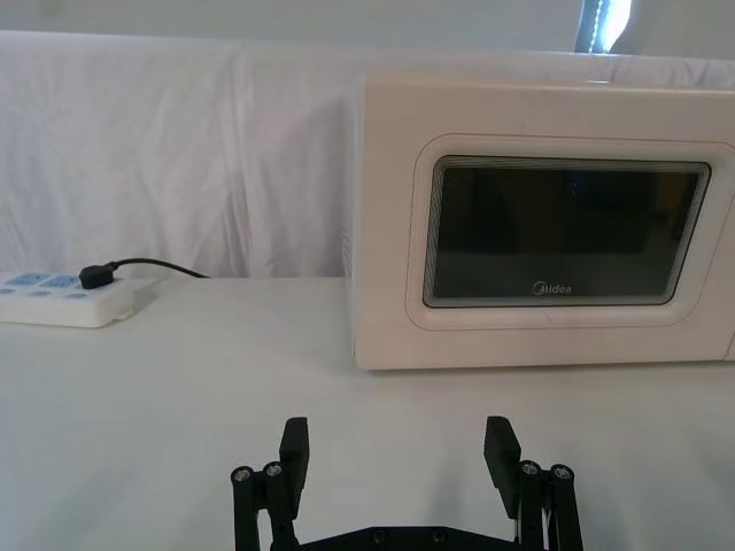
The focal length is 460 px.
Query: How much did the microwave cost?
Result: I can't tell the price of the microwave from this photo.
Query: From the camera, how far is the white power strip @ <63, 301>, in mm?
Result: 468
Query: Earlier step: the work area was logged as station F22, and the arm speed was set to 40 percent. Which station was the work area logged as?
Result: Station F22
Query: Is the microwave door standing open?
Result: No, the microwave door is shut.
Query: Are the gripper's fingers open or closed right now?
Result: They are open.
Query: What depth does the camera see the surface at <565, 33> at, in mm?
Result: 843
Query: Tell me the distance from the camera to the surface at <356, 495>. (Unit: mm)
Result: 282
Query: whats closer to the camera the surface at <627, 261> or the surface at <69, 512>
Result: surface at <69, 512>
